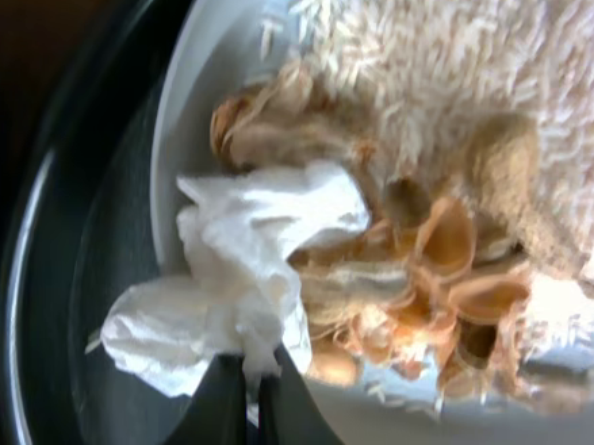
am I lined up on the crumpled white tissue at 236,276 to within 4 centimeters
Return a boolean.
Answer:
True
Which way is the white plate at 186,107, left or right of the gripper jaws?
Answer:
Left.
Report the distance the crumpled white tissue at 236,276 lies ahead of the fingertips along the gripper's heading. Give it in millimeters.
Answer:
6 millimeters.
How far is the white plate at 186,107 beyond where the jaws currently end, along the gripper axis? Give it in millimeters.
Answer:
36 millimeters.
